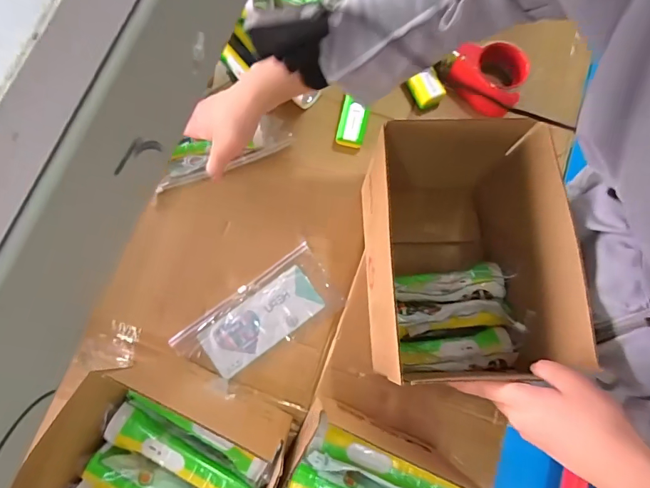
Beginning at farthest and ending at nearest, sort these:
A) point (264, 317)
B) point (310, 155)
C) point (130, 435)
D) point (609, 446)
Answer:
point (310, 155)
point (264, 317)
point (130, 435)
point (609, 446)

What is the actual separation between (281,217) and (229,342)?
0.20 meters

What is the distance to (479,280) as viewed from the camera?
0.54 m

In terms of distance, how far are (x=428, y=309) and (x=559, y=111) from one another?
1.697ft

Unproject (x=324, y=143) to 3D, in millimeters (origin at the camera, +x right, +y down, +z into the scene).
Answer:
(-1, -156, 632)

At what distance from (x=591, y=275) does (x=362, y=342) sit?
286mm

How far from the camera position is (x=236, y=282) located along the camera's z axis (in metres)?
0.61

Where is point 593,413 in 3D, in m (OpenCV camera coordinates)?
(0.212, 0.133, 0.322)

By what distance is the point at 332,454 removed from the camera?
16.82 inches

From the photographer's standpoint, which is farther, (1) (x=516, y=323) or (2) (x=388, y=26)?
(1) (x=516, y=323)

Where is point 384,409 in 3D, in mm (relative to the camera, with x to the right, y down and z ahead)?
(82, 227, 562)

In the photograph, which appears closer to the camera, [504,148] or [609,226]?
[609,226]

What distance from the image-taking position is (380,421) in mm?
554

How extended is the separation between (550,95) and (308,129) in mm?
466

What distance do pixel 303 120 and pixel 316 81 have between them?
9.20 inches

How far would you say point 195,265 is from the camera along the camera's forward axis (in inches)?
23.29

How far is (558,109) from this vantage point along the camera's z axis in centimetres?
76.3

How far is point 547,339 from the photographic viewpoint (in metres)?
0.45

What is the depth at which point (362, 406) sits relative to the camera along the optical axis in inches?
22.01

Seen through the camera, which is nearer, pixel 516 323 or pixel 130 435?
pixel 130 435

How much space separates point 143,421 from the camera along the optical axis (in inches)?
16.94

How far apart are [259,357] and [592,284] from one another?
405 mm

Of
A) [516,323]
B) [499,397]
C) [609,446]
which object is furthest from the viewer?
[516,323]
